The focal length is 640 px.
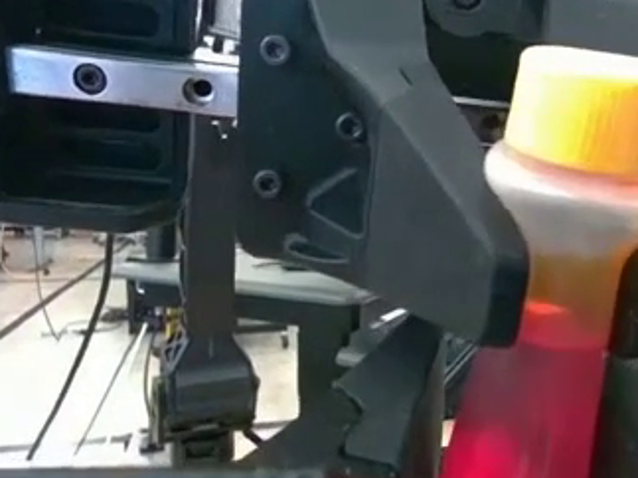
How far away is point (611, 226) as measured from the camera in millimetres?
61

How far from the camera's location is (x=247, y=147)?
0.12 meters

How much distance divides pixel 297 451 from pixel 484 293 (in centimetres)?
2.4

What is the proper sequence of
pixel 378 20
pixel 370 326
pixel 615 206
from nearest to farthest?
1. pixel 615 206
2. pixel 378 20
3. pixel 370 326

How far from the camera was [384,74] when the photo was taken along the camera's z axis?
0.10m

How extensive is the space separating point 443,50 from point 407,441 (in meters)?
0.10

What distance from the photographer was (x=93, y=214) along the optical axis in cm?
14.3

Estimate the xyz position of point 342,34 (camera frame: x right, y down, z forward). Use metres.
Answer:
(0.004, -0.033, 0.103)

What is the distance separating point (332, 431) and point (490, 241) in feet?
0.08

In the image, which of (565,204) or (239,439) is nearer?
(565,204)

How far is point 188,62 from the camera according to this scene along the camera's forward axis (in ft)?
0.45

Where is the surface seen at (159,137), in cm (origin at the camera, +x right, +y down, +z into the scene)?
(-3.4, -2.2, 14.8)

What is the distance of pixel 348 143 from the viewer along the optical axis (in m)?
0.12

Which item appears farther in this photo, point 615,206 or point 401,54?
point 401,54

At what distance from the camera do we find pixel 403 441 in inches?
2.51

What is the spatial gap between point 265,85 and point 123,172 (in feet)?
0.16

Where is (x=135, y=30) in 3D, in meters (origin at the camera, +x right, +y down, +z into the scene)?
(-0.037, -0.043, 0.138)

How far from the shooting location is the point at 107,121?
0.15m

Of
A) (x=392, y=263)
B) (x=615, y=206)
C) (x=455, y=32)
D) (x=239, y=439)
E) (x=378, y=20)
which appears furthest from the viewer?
(x=239, y=439)

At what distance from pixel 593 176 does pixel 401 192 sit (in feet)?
0.09

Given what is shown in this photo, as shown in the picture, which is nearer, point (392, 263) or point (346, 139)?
point (392, 263)

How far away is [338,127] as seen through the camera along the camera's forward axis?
11.6 cm
